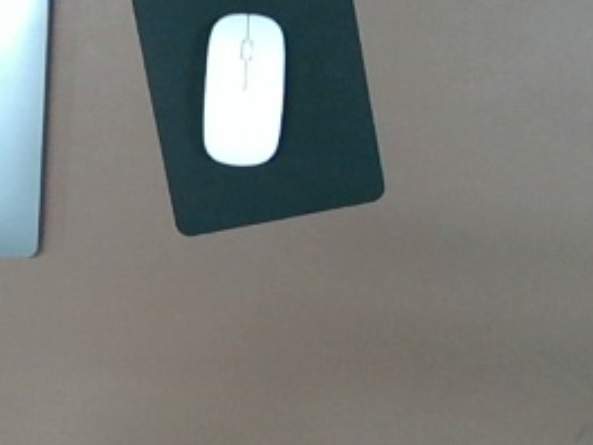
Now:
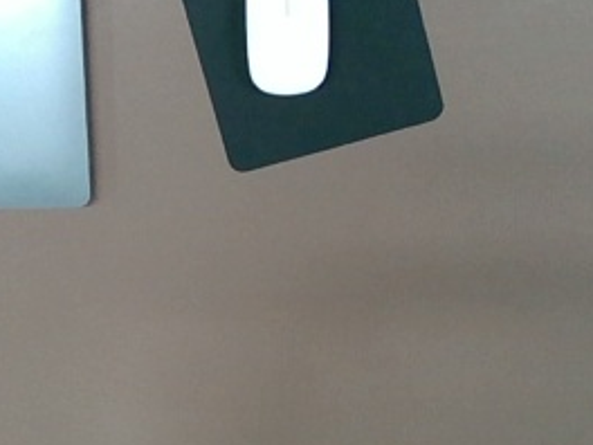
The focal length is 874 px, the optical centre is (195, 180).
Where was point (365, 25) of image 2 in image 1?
[316, 106]
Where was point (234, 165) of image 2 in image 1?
[181, 228]
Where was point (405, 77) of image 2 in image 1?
[351, 158]
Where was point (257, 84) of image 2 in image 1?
[209, 152]
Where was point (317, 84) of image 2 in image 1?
[267, 157]
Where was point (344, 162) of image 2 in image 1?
[287, 235]
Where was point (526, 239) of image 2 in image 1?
[453, 321]
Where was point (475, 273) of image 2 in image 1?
[403, 350]
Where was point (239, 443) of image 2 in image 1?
out of view
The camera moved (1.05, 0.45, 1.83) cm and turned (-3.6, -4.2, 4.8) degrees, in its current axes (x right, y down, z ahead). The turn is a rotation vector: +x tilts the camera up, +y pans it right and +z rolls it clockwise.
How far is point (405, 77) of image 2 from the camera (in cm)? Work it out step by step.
Match in image 1: (351, 158)
Lens distortion: small
Without the rotation = (351, 158) rotated by (3.6, 4.2, -4.8) degrees = (414, 86)
Disparity in x = 414 − 405 = 9 px, too small to triangulate
Depth by eye ≈ 64.0 cm
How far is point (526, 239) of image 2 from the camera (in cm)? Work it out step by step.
Match in image 1: (453, 321)
Lens distortion: small
Without the rotation = (453, 321) rotated by (3.6, 4.2, -4.8) degrees = (531, 243)
Disparity in x = 531 − 526 = 5 px, too small to triangulate
Depth by eye ≈ 65.8 cm
